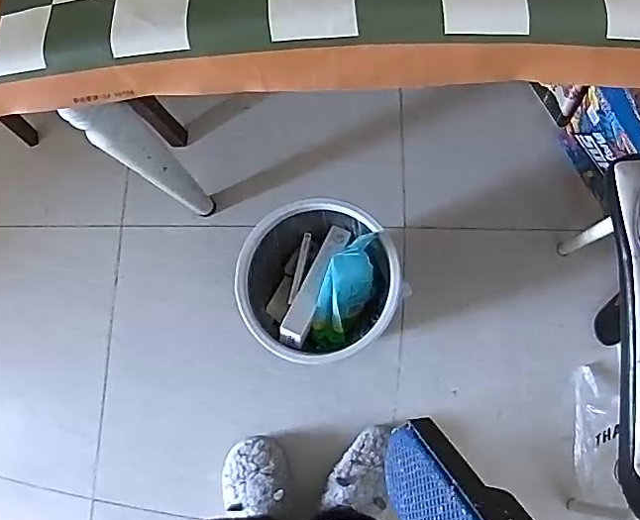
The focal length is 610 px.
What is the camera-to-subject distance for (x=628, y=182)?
2.388ft

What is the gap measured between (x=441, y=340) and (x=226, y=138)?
60.8cm

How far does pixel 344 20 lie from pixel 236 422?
33.83 inches

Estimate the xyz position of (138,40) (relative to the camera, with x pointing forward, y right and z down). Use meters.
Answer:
(0.514, -0.158, -0.202)

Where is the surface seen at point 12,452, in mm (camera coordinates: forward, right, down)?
(1188, -661, 440)

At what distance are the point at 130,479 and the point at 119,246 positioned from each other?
1.637 ft

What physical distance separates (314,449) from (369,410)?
0.411 feet

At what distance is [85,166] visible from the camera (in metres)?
1.305

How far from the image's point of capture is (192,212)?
1.252 m

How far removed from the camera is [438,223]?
1.190m

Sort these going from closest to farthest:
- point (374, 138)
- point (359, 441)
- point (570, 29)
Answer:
point (570, 29), point (359, 441), point (374, 138)

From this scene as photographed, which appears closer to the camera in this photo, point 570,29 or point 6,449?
point 570,29

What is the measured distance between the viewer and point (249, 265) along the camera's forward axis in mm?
951

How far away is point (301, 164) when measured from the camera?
4.088 ft

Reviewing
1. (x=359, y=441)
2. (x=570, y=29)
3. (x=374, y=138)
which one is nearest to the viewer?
(x=570, y=29)

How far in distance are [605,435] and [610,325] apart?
0.717 feet

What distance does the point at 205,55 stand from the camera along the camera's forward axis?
0.519 metres

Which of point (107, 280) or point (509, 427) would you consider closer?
point (509, 427)

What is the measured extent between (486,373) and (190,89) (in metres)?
0.817

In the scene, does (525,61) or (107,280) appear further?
(107,280)

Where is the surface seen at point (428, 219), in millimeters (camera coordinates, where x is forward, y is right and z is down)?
(1195, 217, -77)

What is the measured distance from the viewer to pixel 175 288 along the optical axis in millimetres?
1225

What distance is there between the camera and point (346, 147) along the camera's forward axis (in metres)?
1.244
